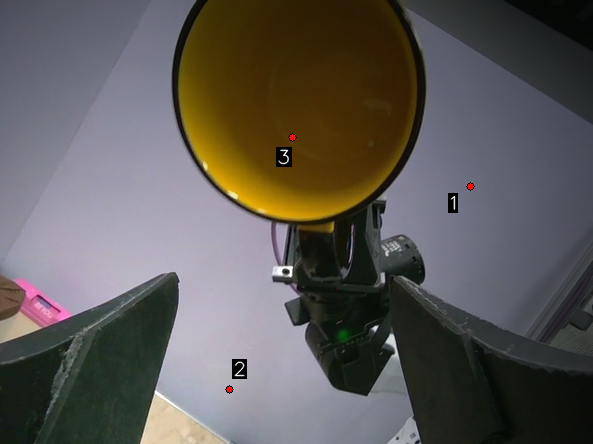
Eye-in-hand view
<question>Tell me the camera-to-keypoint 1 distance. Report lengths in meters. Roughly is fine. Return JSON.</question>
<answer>{"estimate_m": 0.70}</answer>
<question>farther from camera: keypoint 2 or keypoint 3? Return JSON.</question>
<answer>{"estimate": "keypoint 2"}</answer>
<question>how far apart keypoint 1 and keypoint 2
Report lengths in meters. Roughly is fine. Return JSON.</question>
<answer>{"estimate_m": 0.65}</answer>
